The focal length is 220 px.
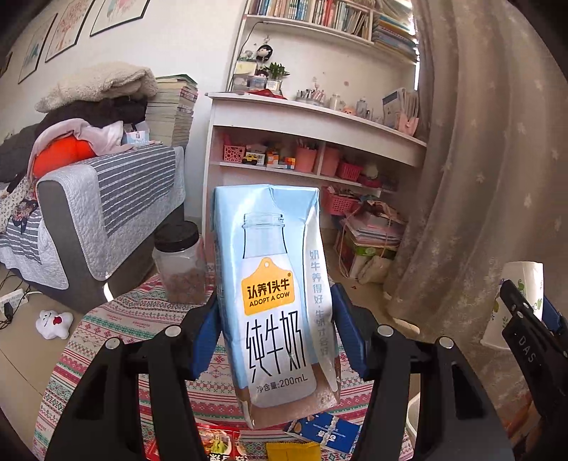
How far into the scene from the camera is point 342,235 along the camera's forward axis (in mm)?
1102

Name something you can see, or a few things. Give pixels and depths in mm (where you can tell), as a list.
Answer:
- bench (117, 319): 328 mm
- pale blue milk carton (273, 298): 97 mm
- blue wrapper (325, 431)
- red wrapper (213, 442)
- black lid (177, 236): 364 mm
- yellow wrapper (293, 451)

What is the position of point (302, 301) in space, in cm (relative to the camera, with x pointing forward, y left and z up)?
(10.1, -1.1, -3.2)

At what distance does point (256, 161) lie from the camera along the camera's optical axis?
1.003m

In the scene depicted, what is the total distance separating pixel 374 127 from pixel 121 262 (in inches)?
39.54

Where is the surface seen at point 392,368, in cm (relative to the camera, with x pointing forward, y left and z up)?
(5.4, -3.6, -4.3)

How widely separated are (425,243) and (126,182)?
1029mm

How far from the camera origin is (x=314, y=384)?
8.9 cm

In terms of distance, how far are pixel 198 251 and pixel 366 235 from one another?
76.4 centimetres

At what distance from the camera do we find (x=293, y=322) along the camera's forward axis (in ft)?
0.318

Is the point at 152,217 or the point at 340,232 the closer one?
the point at 152,217

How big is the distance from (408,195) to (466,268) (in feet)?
1.933

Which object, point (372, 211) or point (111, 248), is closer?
point (111, 248)

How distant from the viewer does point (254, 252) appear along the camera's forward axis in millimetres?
100

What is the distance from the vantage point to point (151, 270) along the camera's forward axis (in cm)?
81.4

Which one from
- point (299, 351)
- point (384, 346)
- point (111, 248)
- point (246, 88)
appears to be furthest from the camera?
point (246, 88)

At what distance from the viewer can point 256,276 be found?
3.82 inches

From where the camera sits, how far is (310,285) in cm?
10.5
